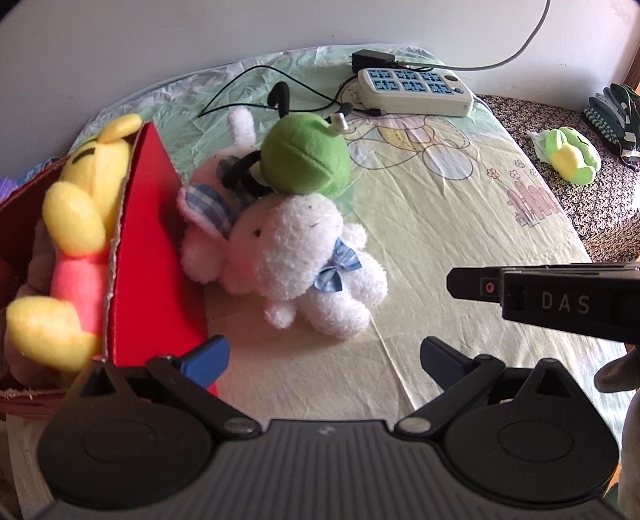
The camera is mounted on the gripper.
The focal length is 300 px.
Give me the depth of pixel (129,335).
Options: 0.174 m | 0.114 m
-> 0.114 m
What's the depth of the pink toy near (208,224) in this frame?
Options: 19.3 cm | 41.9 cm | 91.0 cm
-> 19.3 cm
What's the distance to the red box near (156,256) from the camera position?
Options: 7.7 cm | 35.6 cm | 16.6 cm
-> 16.6 cm
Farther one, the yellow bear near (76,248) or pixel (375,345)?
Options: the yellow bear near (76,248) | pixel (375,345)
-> pixel (375,345)
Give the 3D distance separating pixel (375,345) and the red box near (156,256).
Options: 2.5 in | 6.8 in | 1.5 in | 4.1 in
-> 6.8 in
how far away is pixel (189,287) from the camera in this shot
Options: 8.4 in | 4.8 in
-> 8.4 in
